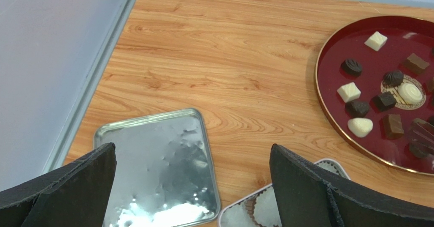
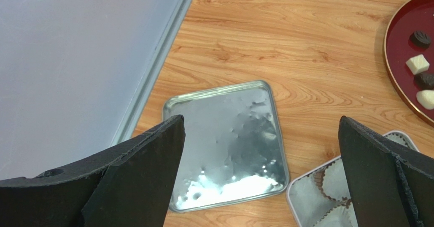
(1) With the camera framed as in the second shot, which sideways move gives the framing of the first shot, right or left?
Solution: right
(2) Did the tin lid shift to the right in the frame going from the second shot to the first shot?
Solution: no
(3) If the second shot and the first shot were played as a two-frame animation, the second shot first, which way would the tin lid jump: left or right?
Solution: left
